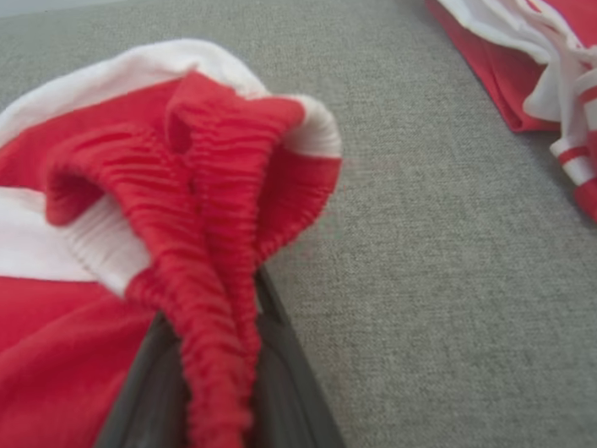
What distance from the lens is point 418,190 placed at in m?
0.15

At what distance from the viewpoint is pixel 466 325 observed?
12.3cm

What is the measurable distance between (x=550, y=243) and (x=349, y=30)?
0.465 feet

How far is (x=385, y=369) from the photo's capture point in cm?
11.4

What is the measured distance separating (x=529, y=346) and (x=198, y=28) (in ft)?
0.69

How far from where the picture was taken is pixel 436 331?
4.79 inches

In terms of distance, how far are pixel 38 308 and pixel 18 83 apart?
132 mm

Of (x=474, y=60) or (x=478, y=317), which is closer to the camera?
(x=478, y=317)

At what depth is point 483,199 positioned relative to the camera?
0.15 metres

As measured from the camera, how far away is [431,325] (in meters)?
0.12

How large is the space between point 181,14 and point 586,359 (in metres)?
0.24

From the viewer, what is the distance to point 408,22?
0.23m

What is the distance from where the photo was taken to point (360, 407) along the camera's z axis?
0.11 m

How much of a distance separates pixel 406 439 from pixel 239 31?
0.20 m

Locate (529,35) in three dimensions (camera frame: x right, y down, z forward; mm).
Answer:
(84, -68, 167)

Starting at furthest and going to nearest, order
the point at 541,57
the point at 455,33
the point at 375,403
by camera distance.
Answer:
the point at 455,33, the point at 541,57, the point at 375,403

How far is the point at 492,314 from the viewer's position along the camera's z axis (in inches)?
4.95

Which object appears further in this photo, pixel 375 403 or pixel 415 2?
pixel 415 2

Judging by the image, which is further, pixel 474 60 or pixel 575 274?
pixel 474 60

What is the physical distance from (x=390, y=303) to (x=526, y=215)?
0.06 meters

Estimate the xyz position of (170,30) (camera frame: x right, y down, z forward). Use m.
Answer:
(-0.069, -0.105, 0.223)

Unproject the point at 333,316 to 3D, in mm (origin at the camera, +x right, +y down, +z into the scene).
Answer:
(10, 27, 122)

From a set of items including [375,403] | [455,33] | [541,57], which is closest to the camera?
[375,403]
